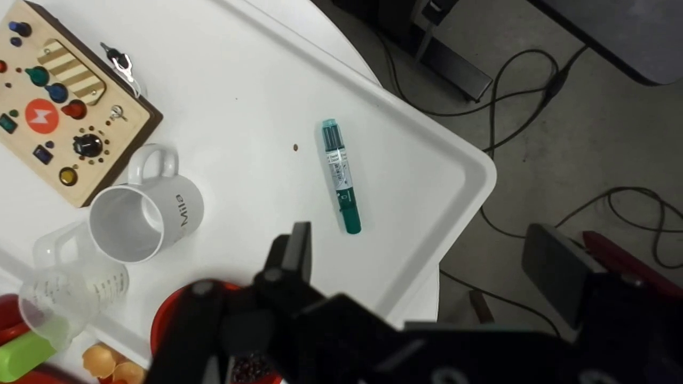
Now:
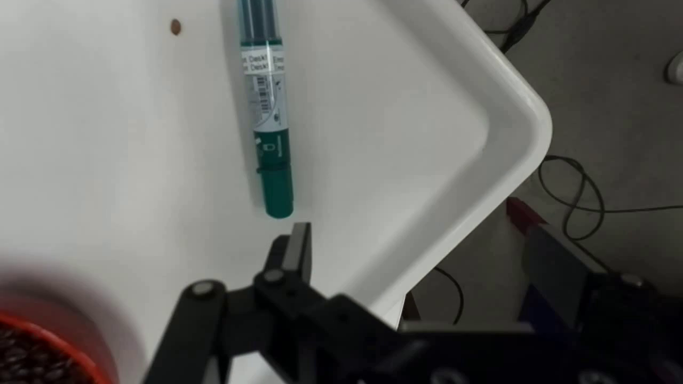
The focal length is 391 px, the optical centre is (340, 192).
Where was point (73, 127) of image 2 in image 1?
[253, 200]
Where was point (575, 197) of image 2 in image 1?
[659, 222]
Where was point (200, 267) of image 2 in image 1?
[315, 268]
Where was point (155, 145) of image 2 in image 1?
[289, 204]
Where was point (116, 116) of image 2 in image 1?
[271, 192]
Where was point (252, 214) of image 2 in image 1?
[339, 235]
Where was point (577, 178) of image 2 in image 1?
[655, 206]
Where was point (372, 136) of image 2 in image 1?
[398, 185]
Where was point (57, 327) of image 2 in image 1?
hidden
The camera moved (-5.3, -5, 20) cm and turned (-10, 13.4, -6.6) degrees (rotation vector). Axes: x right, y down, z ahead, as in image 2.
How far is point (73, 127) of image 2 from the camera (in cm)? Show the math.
Same point in image 1: (253, 200)
Lens distortion: small
With the camera's turn undone = (253, 200) rotated by (10, -13.4, 6.6) degrees = (151, 112)
Disparity in x = 151 - 73 = 78 px
Pixels from centre = 151 - 340 = -189 px
Depth = (focal length * move right - pixels from centre * move ahead) / disparity = (391 * (-5.3) - (-189) * 20) / 78 = (-2072.3 - (-3780)) / 78 = 1707.7 / 78 = 21.9 cm
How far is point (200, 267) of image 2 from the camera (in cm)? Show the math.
Same point in image 1: (315, 268)
Lens distortion: small
With the camera's turn undone = (315, 268) rotated by (10, -13.4, 6.6) degrees = (216, 192)
Disparity in y = 192 - 267 = -75 px
Pixels from centre = 192 - 192 = 0 px
Depth = (focal length * move down - pixels from centre * move ahead) / disparity = (391 * (-5) - 0 * 20) / (-75) = (-1955 - 0) / (-75) = -1955 / (-75) = 26.1 cm
